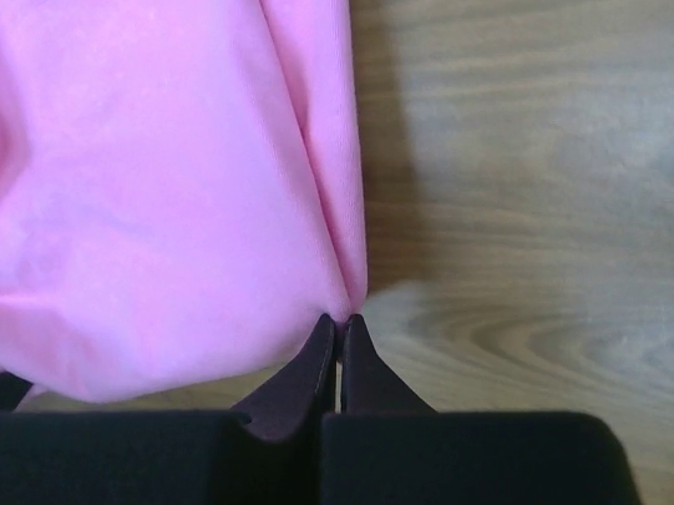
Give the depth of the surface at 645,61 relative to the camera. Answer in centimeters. 15.7 centimeters
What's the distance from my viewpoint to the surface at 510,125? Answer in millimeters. 174 millimeters
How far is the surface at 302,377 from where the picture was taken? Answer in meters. 0.096 meters
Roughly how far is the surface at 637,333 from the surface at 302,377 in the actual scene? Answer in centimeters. 13.7 centimeters
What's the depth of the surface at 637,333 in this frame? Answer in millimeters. 169 millimeters
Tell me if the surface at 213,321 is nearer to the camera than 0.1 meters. no
